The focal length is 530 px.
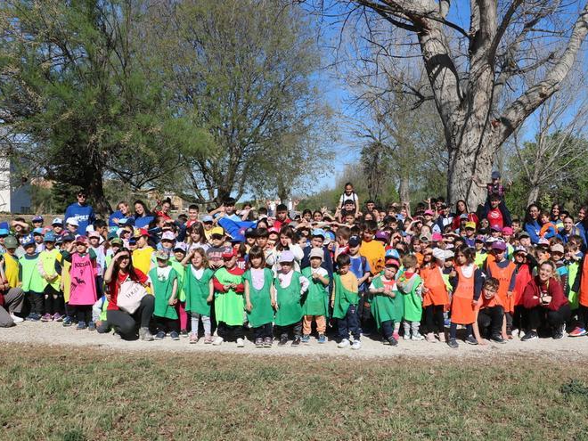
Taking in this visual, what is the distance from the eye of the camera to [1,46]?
14.2m

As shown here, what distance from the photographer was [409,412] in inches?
174

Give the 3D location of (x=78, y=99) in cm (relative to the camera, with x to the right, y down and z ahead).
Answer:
(-580, -328, 1485)

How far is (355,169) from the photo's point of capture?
1384 inches

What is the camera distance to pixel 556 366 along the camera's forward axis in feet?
18.4

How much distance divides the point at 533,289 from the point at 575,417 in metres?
3.01

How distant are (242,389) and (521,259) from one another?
4413 mm

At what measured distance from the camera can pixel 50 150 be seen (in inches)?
596

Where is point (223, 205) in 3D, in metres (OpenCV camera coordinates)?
(-1.29, -0.28, 9.91)

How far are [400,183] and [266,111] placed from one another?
9807 millimetres

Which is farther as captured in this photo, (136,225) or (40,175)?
(40,175)

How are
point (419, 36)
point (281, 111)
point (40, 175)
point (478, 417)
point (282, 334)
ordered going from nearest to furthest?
point (478, 417), point (282, 334), point (419, 36), point (40, 175), point (281, 111)

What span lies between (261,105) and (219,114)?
1.92 meters

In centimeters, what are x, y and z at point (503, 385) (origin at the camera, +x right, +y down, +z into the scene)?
(199, 157, 496)

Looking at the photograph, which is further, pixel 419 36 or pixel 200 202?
pixel 200 202

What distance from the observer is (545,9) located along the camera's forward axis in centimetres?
1042

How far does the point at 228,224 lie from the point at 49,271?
9.39ft

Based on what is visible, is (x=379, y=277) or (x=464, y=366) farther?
(x=379, y=277)

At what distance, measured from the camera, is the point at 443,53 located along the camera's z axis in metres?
11.3

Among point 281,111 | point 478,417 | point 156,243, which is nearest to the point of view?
point 478,417

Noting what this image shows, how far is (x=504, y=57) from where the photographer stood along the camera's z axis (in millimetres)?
11302

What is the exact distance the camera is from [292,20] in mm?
21938

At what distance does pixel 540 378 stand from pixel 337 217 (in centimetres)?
639
